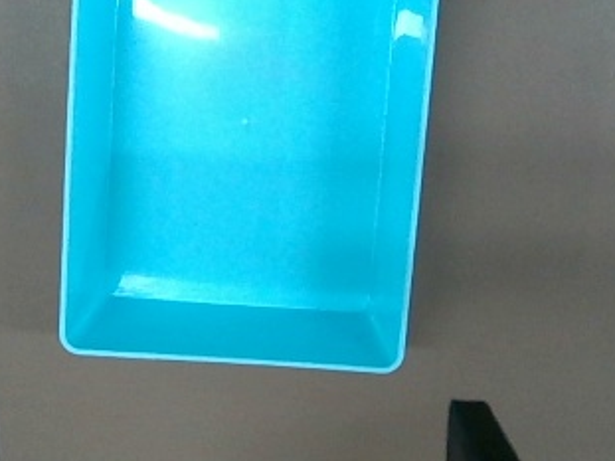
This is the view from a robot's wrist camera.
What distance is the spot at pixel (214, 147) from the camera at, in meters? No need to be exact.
0.61 meters, roughly.
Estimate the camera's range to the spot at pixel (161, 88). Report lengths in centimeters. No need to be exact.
The depth is 60 centimeters.
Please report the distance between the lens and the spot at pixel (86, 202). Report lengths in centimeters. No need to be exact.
Roughly 55 centimeters.
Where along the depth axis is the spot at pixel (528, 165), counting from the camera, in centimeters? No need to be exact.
Depth: 63 centimeters.
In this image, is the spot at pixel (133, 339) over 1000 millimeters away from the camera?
no
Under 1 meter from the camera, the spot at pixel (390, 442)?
yes
